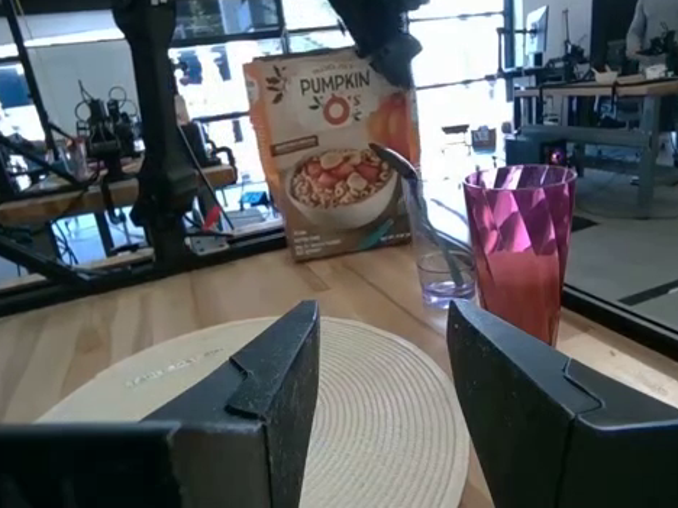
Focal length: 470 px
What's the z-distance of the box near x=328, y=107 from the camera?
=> 25.7 in
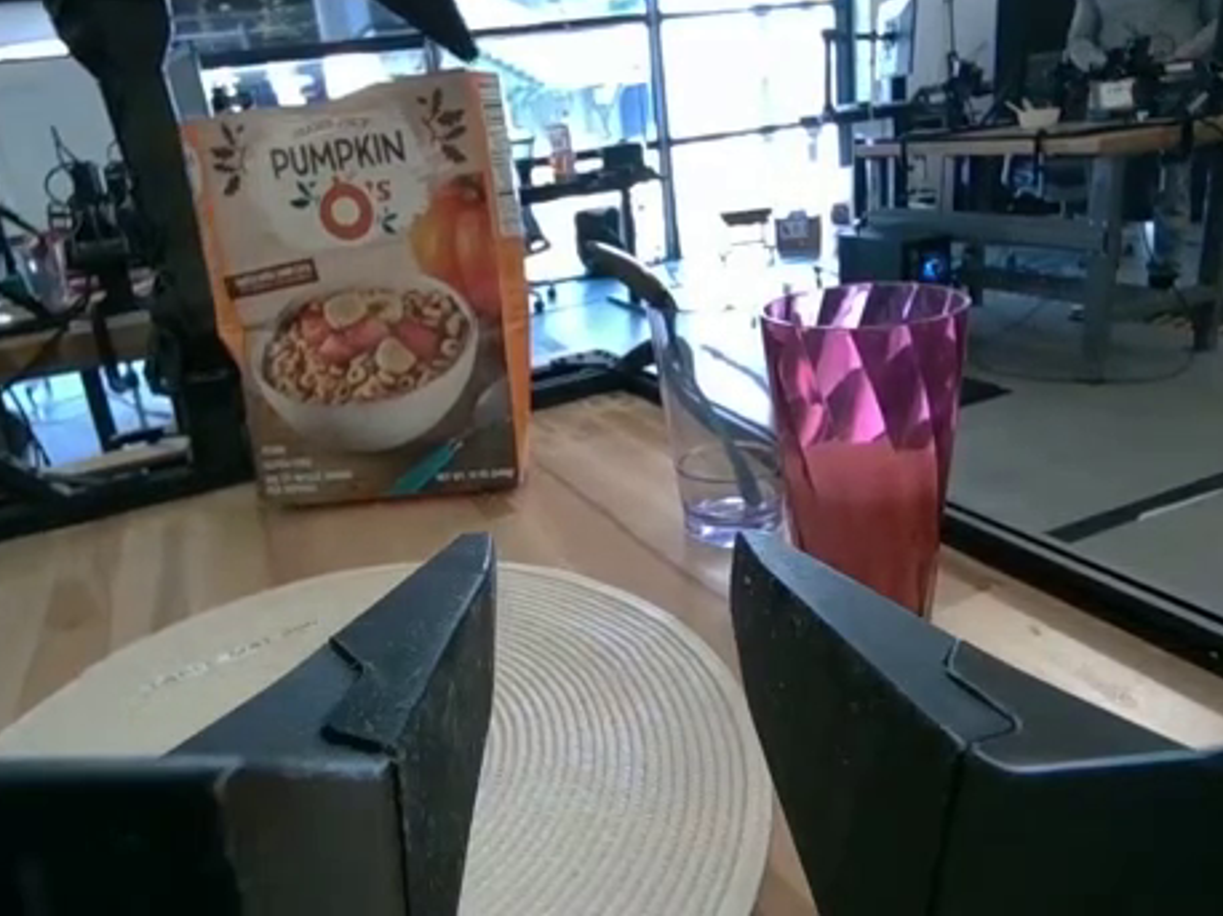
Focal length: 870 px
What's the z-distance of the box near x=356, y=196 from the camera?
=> 23.0 in
